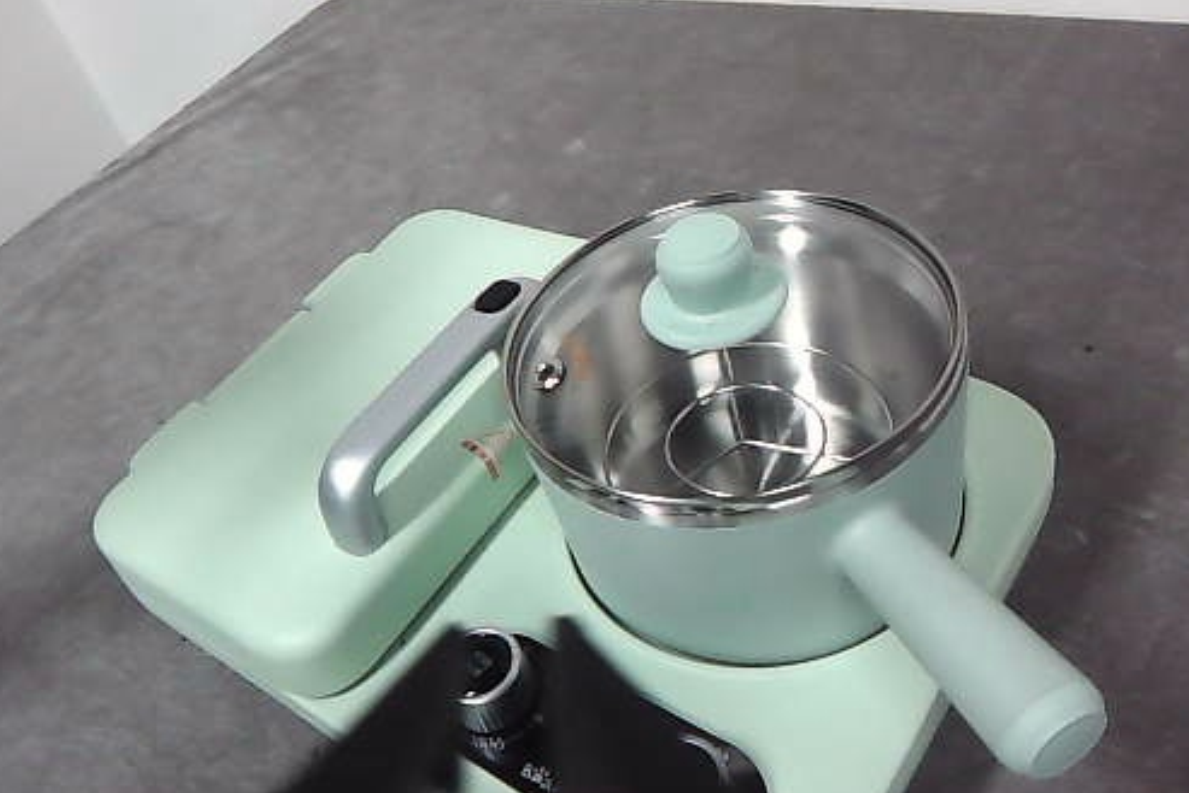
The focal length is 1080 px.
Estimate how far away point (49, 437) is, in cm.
70.0
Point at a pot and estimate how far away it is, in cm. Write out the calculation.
Pixel: (734, 377)
Opposite edges: (694, 657), (844, 201)
Span in the image = √((844 - 694)² + (657 - 201)²) = 480 px
Real span ≈ 17.2 cm
Depth = focal length · real span / span in the image = 1080 · 17.2 / 480 = 38.7 cm
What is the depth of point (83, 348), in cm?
76.5
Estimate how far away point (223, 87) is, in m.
1.017
